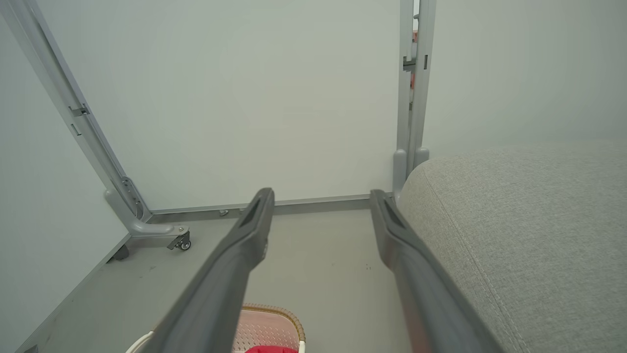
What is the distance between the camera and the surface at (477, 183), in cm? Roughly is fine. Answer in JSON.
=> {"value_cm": 35}
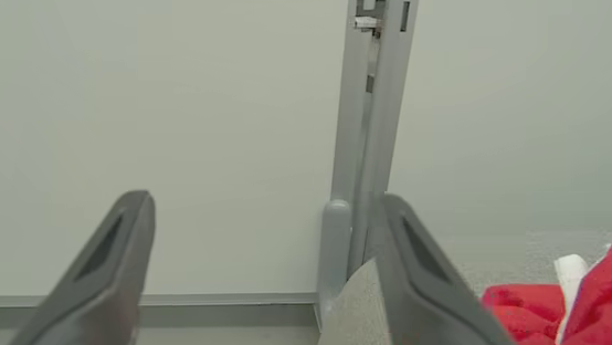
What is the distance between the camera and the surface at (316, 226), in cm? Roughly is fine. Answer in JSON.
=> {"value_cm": 73}
